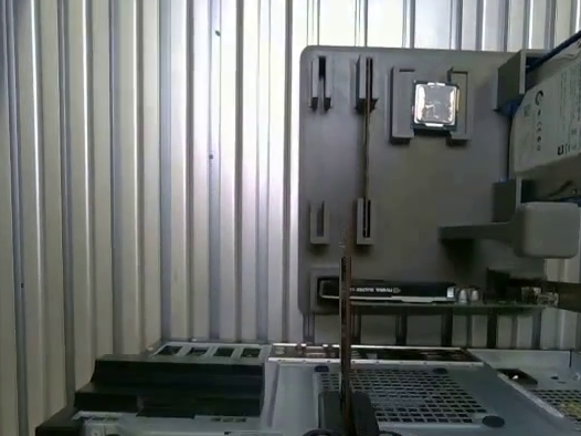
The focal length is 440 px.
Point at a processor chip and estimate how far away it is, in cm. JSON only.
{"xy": [434, 99], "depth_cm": 33.7}
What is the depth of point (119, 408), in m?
0.209
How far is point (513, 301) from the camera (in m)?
0.293
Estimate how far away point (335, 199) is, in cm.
35.1
